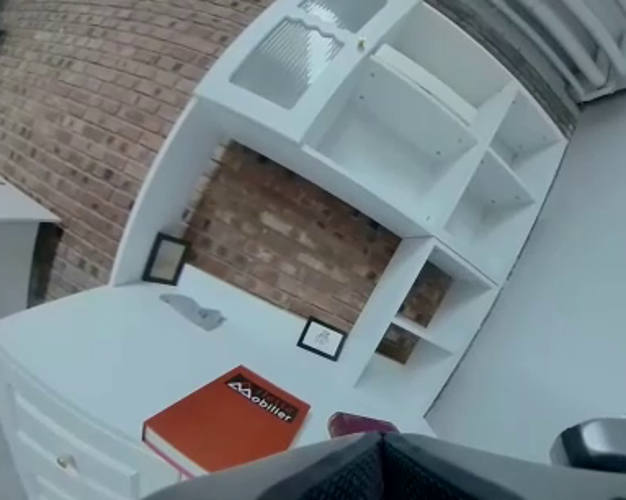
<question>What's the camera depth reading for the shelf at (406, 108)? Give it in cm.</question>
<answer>about 70.9cm</answer>
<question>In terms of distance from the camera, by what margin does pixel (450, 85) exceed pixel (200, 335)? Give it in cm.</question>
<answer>about 21.2cm</answer>
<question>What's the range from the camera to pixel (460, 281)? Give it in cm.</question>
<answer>about 80.0cm</answer>
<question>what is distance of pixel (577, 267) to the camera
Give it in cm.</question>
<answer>about 61.1cm</answer>
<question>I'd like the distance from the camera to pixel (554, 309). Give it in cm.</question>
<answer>about 62.5cm</answer>
